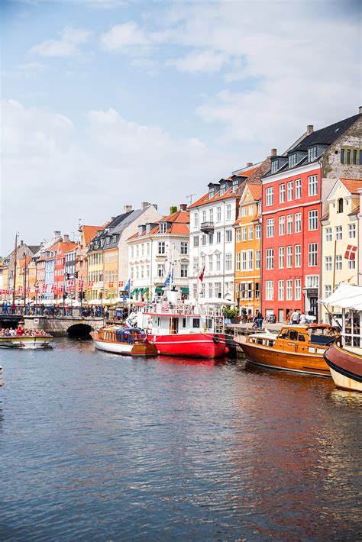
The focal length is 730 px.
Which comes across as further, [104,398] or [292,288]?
[292,288]

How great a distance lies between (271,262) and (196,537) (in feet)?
190

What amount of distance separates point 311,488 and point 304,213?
4969 cm

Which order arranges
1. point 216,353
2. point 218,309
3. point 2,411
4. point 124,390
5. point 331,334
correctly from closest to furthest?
1. point 2,411
2. point 124,390
3. point 331,334
4. point 216,353
5. point 218,309

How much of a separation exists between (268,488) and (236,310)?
2164 inches

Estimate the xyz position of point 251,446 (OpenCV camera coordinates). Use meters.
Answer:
(2.34, 5.83, 24.03)

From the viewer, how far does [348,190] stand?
60.5 metres

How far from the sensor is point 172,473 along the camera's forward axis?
20.8m

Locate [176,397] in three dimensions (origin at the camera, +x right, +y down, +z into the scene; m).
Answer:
(-0.20, 6.11, 35.12)

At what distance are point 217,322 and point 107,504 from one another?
142ft

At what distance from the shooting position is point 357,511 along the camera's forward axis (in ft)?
57.5

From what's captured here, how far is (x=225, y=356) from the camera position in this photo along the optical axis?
5791 centimetres

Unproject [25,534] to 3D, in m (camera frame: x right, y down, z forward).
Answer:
(-3.41, 5.79, 15.93)

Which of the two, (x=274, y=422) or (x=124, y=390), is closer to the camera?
(x=274, y=422)

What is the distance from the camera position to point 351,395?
116 ft

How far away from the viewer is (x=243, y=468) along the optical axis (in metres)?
21.4

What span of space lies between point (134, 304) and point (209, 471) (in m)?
57.4

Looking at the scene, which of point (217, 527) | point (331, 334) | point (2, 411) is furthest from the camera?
point (331, 334)

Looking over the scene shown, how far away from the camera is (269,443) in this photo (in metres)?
24.5

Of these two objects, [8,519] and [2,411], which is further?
[2,411]

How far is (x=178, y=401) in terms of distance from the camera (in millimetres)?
33594

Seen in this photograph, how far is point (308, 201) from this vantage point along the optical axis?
219 feet

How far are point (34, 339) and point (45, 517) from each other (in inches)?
2057
